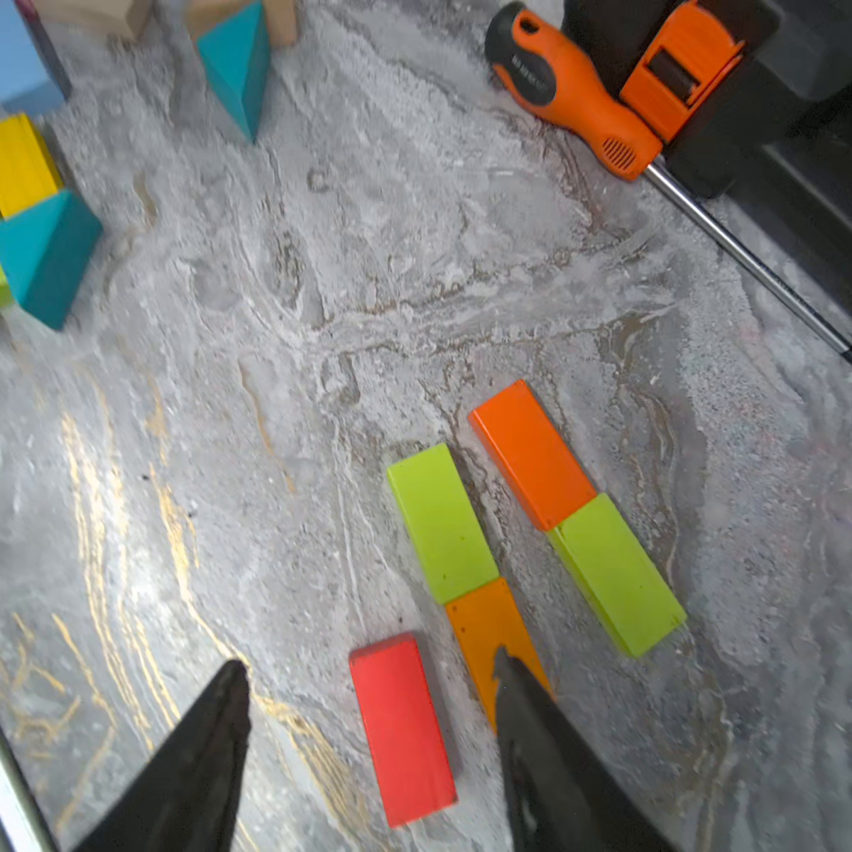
Prompt: What move in the plane normal to the approach direction makes the tool tip face the red block at x=402, y=726 head-on? Measure in millimeters.
Response: right 9, down 104

Prompt: Checking: how far is the orange block at x=531, y=453 from my camera right now? Measure in millimeters. Leave out the unit.
Response: 218

Prompt: Is the gripper to the left of the orange block at x=531, y=453 in the image? Return a boolean.
Response: True

Prompt: I want to know how far the lime block at x=616, y=576 is from the camera. Measure in millimeters. Leave out the unit.
Response: 208

